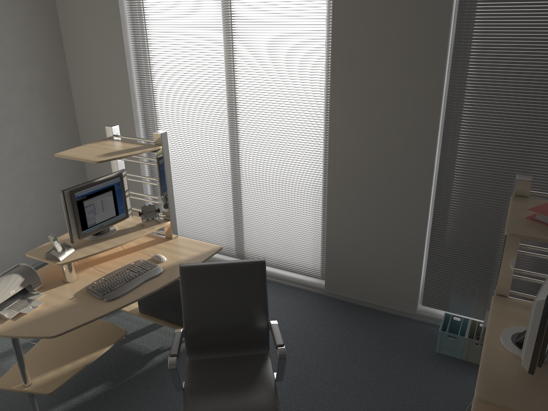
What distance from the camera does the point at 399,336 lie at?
12.1ft

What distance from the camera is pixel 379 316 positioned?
3916 millimetres

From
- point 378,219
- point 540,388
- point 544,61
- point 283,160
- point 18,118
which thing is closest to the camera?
point 540,388

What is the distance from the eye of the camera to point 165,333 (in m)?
3.75

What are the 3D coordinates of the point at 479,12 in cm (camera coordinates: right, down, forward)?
(129, -121, 298)

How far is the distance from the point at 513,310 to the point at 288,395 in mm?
1507

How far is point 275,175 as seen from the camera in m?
4.10

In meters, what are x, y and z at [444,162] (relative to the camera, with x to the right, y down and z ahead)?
(1.23, -0.31, 3.40)

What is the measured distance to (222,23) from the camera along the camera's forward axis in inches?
155

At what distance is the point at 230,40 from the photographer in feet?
12.6

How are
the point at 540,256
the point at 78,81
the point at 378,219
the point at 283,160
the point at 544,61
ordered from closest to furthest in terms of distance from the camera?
the point at 540,256, the point at 544,61, the point at 378,219, the point at 283,160, the point at 78,81

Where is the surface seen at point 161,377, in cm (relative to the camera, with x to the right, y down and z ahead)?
(-79, 120, 331)

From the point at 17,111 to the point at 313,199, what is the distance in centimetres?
282

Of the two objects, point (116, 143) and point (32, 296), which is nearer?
point (32, 296)

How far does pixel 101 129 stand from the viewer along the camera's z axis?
4.82 metres

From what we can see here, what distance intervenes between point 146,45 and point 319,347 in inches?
118

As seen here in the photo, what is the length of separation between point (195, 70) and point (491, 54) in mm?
2436

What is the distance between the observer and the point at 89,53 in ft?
14.9

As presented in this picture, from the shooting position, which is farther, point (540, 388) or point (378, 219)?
point (378, 219)

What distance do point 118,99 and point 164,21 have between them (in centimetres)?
92

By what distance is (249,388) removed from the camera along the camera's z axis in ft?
8.08

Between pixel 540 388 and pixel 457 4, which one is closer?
pixel 540 388

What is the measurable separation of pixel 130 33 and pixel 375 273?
303cm
